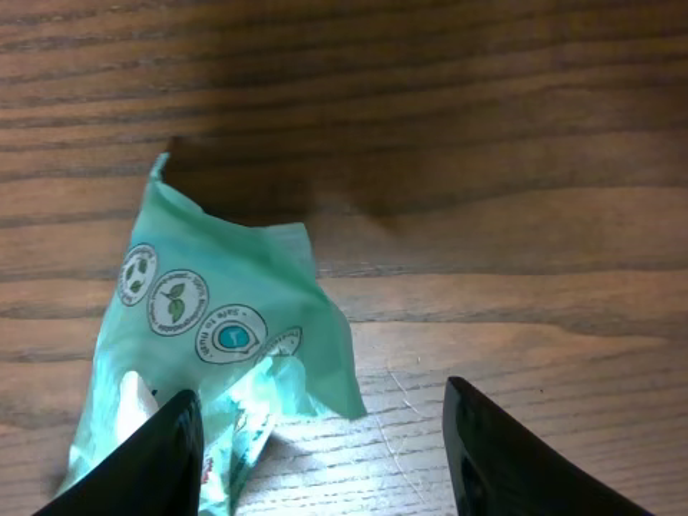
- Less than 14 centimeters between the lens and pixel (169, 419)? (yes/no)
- Yes.
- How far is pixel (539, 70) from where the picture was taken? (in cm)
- Close to 12.8 centimeters.
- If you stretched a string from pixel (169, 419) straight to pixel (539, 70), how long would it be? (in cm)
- I'd say 12.4 centimeters.
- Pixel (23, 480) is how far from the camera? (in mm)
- I'd say 137 millimeters.
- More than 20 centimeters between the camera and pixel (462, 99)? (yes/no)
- No.
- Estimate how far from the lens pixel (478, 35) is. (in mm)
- Around 124 millimeters.
